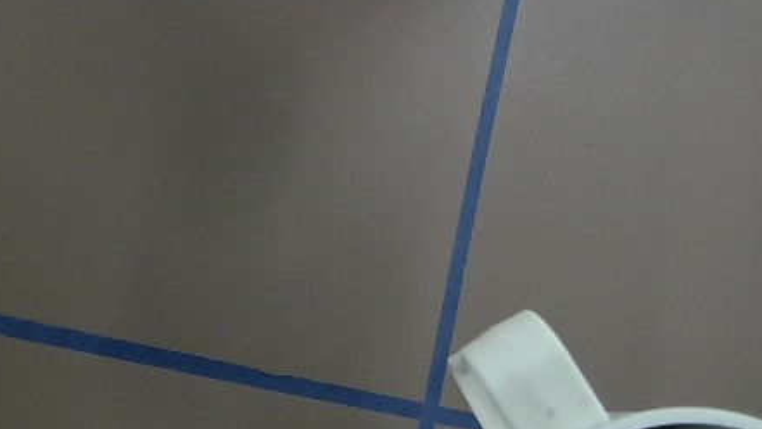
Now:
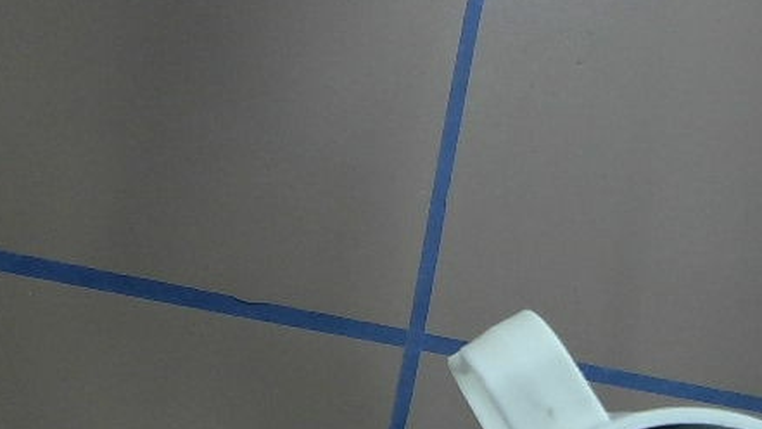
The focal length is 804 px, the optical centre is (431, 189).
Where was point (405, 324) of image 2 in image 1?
[420, 397]
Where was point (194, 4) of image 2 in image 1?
[229, 89]
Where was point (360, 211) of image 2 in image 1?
[380, 288]
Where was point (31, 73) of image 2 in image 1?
[75, 153]
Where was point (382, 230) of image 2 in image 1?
[400, 306]
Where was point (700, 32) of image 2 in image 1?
[706, 117]
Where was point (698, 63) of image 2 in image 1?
[704, 147]
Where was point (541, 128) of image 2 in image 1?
[554, 209]
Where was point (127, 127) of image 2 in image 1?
[162, 205]
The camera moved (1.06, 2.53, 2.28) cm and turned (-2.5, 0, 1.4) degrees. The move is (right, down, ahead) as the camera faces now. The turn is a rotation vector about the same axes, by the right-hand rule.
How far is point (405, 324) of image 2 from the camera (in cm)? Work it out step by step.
In image 1: (420, 397)
Lens distortion: small
Corrected for the turn = (420, 397) rotated by (2.5, 0, -1.4) degrees = (425, 360)
Disparity in y = 360 - 324 = 36 px
Pixels from centre = 360 - 189 = 171 px
Depth = (focal length · move down - pixels from centre · move ahead) / disparity = (804 · 2.53 - 171 · 2.28) / 36 = (2034.12 - 389.88) / 36 = 1644.24 / 36 = 45.7 cm
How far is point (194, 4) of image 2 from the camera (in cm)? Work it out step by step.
In image 1: (229, 89)
Lens distortion: small
Corrected for the turn = (229, 89) rotated by (2.5, 0, -1.4) degrees = (225, 58)
Disparity in y = 58 - 4 = 54 px
Pixels from centre = 58 - 189 = -131 px
Depth = (focal length · move down - pixels from centre · move ahead) / disparity = (804 · 2.53 - (-131) · 2.28) / 54 = (2034.12 - (-298.68)) / 54 = 2332.8 / 54 = 43.2 cm
